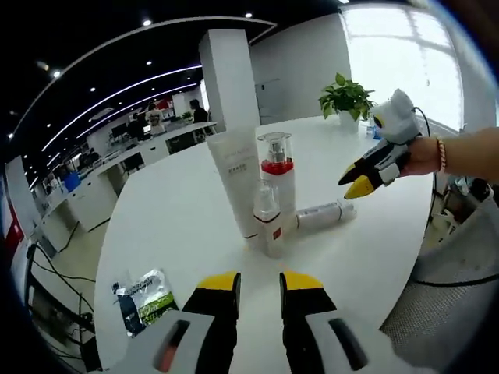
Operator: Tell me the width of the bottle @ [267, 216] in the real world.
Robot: It measures about 3.3 centimetres.
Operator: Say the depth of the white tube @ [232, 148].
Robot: It's about 17.7 centimetres away.
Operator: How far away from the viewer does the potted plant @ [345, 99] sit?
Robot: I'd estimate 75.7 centimetres.
